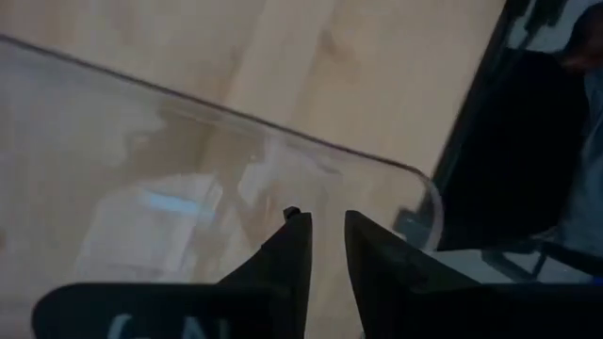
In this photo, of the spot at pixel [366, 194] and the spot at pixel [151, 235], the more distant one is the spot at pixel [366, 194].
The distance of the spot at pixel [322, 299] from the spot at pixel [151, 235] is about 16.1 cm.
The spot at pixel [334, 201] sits 26.8 cm from the camera.
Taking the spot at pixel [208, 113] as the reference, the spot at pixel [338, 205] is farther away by 5.5 cm.
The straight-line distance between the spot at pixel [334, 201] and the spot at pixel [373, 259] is 19.3 cm.
